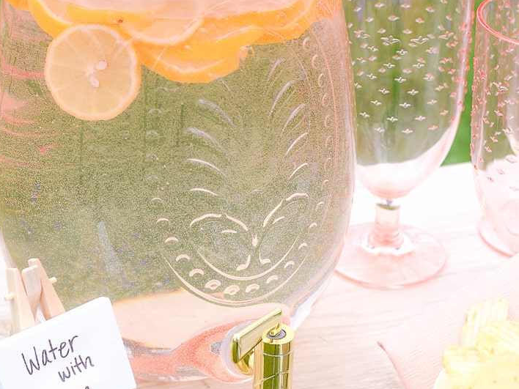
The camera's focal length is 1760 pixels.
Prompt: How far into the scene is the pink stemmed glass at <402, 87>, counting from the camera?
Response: about 108.6 cm

